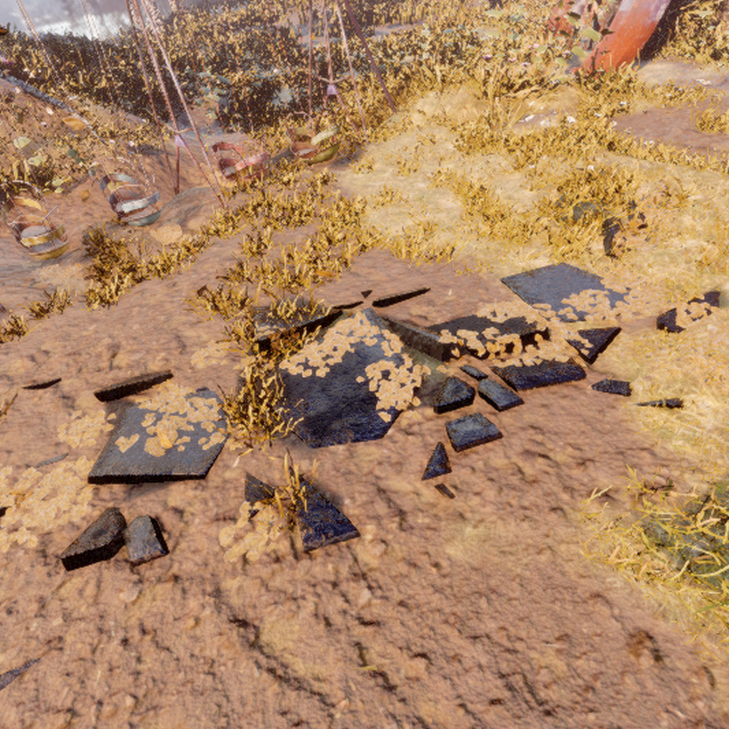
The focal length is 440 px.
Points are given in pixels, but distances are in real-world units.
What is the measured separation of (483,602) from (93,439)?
5628mm

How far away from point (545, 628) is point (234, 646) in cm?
298

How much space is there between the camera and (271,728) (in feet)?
11.7

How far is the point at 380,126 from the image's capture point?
1594cm

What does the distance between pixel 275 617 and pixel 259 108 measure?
2349 centimetres

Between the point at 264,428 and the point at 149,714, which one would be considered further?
the point at 264,428

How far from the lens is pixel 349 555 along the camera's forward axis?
189 inches

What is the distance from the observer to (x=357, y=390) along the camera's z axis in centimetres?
648

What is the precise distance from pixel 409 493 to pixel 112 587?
351cm

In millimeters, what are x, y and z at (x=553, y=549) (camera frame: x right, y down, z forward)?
(1990, 1959, 4733)

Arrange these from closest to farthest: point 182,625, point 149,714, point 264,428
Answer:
point 149,714 → point 182,625 → point 264,428

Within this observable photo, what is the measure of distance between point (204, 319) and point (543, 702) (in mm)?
7448

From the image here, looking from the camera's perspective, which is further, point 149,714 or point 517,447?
point 517,447

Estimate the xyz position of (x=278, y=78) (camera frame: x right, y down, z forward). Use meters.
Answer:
(-4.90, -16.12, 24.61)

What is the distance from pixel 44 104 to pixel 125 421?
15279mm

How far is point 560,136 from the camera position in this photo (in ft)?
38.8

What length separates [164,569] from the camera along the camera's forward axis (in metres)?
4.80

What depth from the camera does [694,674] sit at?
386 cm

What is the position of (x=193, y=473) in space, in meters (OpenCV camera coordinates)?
(-2.24, 1.43, 5.59)

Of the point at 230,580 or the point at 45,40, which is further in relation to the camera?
the point at 45,40

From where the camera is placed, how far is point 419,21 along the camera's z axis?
32384 mm

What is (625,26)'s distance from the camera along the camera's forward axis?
57.2 feet

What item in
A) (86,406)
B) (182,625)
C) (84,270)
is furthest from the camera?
(84,270)
